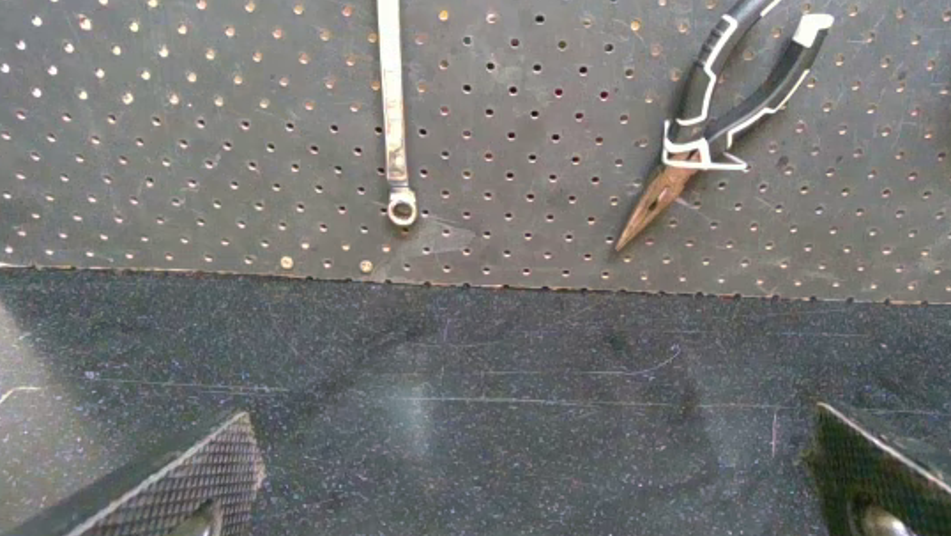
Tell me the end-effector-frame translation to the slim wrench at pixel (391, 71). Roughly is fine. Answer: left by 86 millimeters, up by 13 millimeters, forward by 241 millimeters
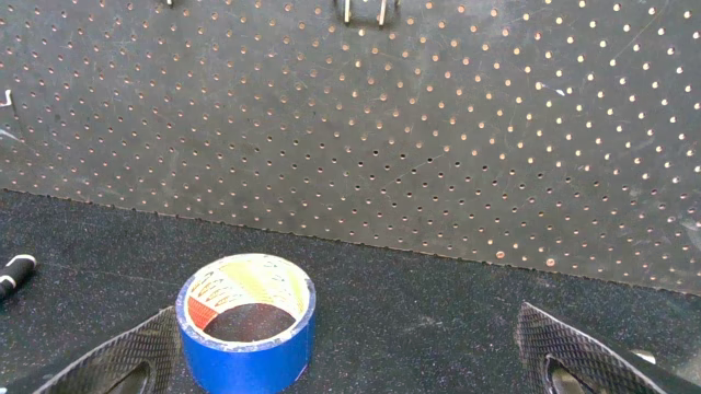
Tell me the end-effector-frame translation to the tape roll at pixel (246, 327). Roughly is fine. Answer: left by 82 millimeters, down by 146 millimeters, forward by 124 millimeters
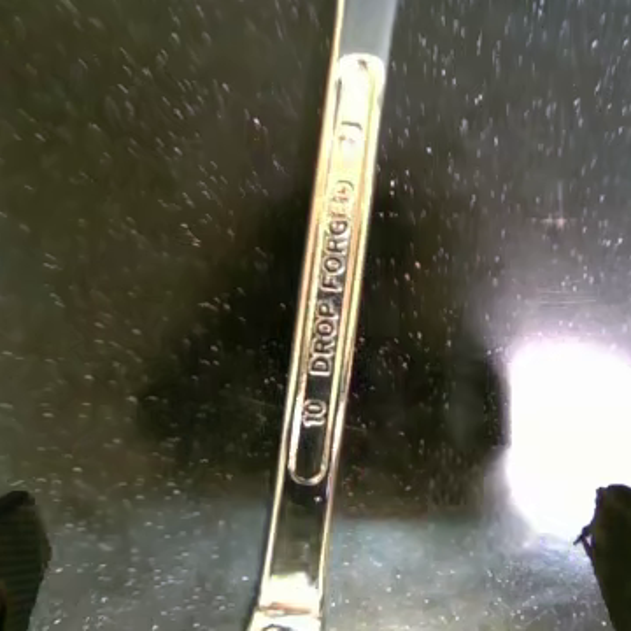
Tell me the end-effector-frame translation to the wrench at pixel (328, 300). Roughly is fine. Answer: right by 3 millimeters, up by 26 millimeters, forward by 36 millimeters
